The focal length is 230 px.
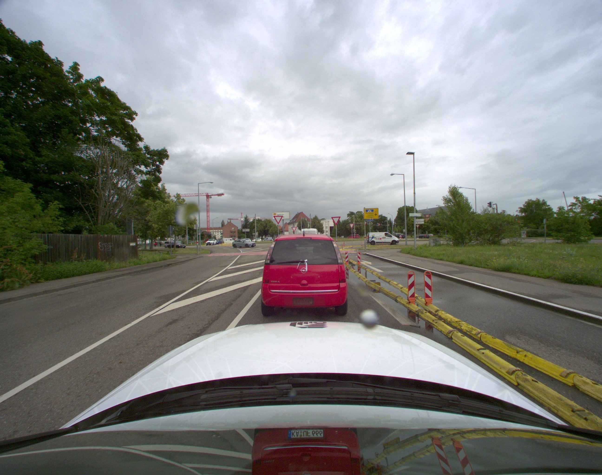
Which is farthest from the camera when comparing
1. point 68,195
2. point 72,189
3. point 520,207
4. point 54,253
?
point 520,207

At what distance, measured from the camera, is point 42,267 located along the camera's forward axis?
8970 mm

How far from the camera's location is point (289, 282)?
3.96m

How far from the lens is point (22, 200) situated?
31.3 ft

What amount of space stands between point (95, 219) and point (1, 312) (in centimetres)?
1524

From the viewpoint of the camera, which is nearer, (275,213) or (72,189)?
(72,189)

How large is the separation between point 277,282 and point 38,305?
693 cm

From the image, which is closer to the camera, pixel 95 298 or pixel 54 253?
pixel 95 298

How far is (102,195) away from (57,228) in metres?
3.78

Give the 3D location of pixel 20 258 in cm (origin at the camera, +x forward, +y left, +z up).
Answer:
(818, 1034, -79)

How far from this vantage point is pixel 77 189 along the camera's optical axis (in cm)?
1714

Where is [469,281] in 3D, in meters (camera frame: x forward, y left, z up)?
(7.01, -5.12, -1.40)

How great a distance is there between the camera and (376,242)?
113 feet

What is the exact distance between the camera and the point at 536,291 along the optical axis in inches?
219

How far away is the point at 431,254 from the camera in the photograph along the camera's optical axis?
1402 centimetres

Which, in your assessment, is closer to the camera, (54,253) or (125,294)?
(125,294)

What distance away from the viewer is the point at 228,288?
6.98m

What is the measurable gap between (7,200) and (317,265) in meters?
15.1

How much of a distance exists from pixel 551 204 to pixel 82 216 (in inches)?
4162

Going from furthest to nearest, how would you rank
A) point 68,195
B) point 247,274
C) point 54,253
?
point 68,195 > point 54,253 > point 247,274

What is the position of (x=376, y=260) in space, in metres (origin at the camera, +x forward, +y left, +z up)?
(14.26, -4.53, -1.55)

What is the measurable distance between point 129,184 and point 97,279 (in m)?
8.95

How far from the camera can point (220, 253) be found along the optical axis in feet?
86.0
